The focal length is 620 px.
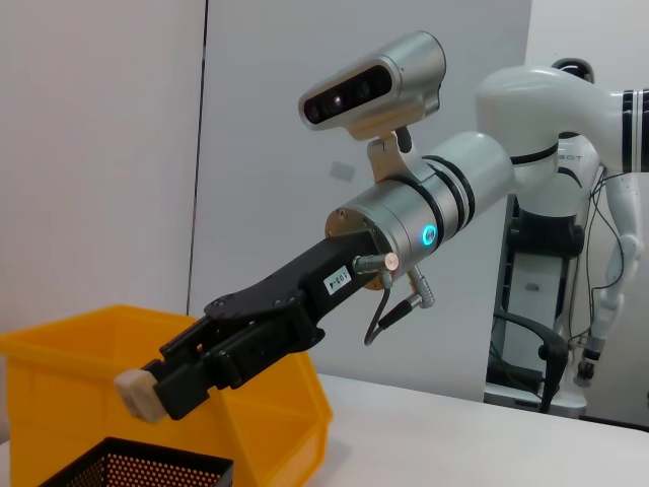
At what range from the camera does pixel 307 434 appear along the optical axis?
0.460m

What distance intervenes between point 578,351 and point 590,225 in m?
0.482

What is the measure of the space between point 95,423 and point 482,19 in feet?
1.954

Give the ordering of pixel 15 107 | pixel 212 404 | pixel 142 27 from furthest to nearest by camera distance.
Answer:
1. pixel 142 27
2. pixel 15 107
3. pixel 212 404

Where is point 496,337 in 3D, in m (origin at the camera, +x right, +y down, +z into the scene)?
(0.723, 0.370, 2.512)

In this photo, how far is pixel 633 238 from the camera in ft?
6.948

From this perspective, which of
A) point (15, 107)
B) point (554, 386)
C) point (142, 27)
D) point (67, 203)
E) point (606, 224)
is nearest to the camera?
point (15, 107)

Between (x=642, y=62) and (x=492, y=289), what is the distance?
214.2 cm

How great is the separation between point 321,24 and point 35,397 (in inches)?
21.49

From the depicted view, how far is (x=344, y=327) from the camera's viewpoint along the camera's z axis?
803 mm

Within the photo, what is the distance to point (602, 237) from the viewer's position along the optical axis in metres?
2.399

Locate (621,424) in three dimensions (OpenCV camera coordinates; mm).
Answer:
(1333, 786, 2742)

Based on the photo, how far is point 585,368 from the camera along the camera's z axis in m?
2.254

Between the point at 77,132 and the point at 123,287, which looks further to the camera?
the point at 123,287

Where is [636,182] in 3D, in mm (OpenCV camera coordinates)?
(1095, -220, 2145)

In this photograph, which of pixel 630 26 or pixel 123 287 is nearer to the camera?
pixel 123 287

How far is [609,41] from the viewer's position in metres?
2.463

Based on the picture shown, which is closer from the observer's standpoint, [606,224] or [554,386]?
[554,386]

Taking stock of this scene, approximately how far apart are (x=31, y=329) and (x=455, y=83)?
530 millimetres

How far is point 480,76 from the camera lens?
0.730 metres

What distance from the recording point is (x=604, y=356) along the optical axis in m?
2.721

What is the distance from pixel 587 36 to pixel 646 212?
2.424ft

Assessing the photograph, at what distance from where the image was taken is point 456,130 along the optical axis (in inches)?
29.26
